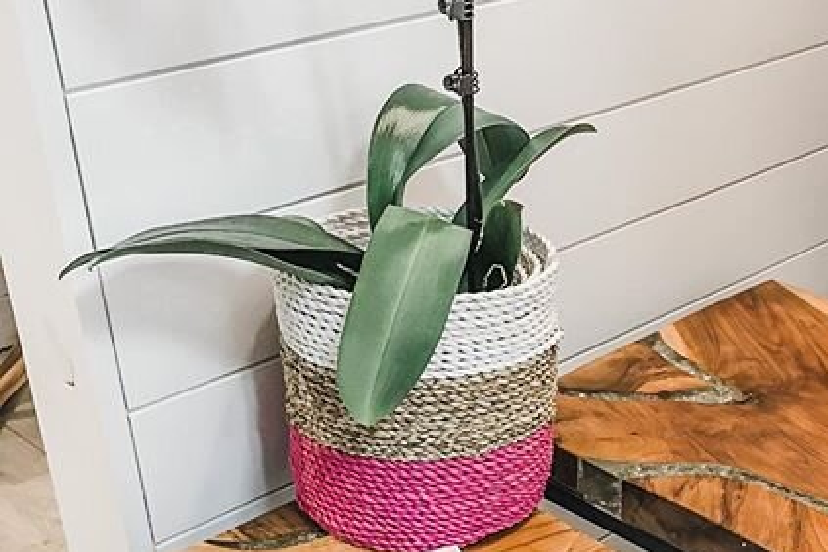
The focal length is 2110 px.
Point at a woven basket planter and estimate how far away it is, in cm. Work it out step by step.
Location: (439, 423)
Endpoints: (298, 498), (556, 329)
Size in the image = sqrt((556 - 298)^2 + (498 - 329)^2) = 308 px
Actual size: about 18.1 cm
Distance = focal length * actual size / size in the image = 2110 * 18.1 / 308 = 124.0 cm
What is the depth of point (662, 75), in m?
1.513
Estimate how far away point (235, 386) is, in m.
1.314
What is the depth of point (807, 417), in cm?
143.8
